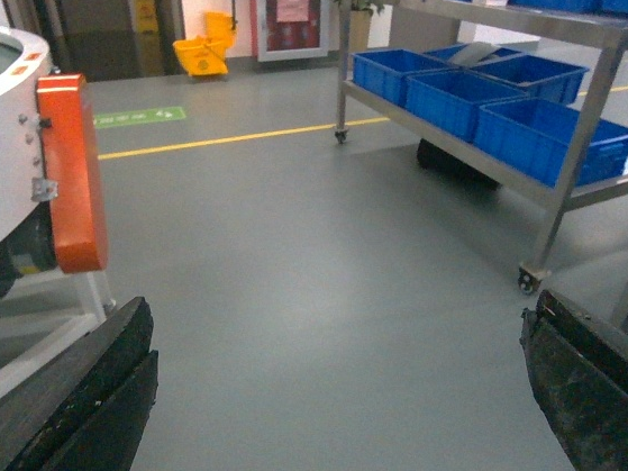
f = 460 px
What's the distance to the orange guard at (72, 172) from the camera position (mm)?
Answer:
Roughly 992 millimeters
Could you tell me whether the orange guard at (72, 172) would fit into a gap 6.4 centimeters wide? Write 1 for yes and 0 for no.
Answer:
0
